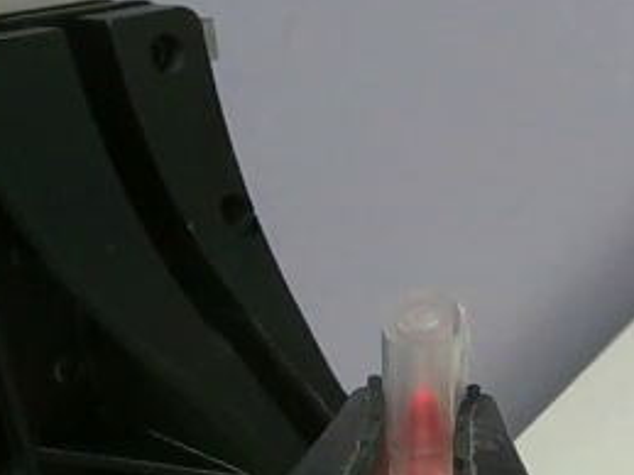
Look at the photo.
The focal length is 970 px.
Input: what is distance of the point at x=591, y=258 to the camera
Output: 0.666 m.
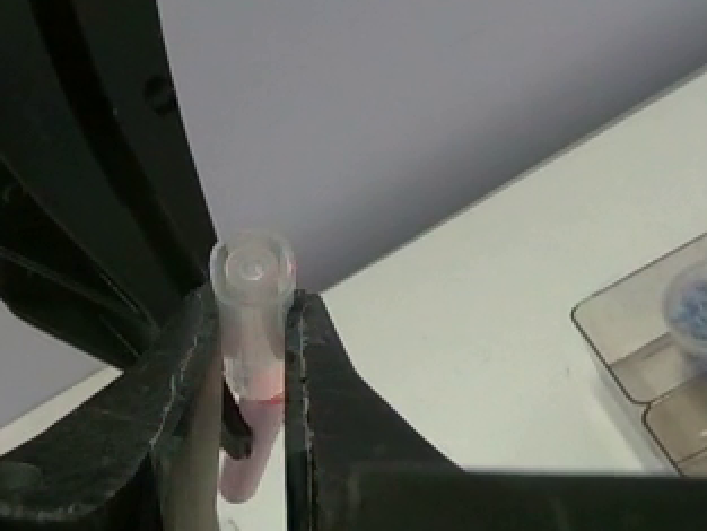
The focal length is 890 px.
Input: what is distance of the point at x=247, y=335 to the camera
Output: 0.134 m.
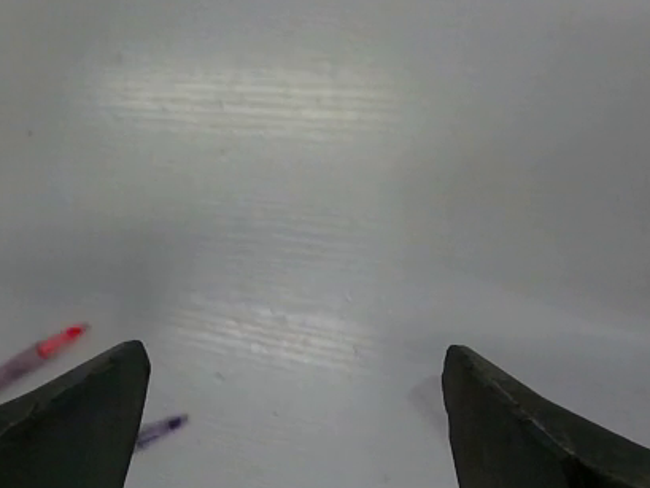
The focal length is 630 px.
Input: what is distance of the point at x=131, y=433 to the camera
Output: 0.137 m.
